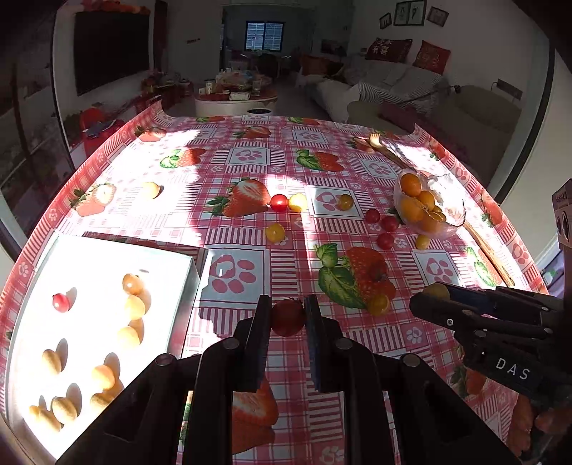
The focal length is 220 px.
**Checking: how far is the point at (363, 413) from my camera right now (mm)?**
Roughly 44 millimetres.

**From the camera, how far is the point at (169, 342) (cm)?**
Roughly 12.5 centimetres.

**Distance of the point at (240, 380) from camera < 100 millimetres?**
Yes.

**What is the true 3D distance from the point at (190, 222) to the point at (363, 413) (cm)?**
Roughly 25.3 centimetres.

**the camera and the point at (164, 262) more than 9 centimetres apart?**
Yes.

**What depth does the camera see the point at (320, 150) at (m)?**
Roughly 0.408 metres.

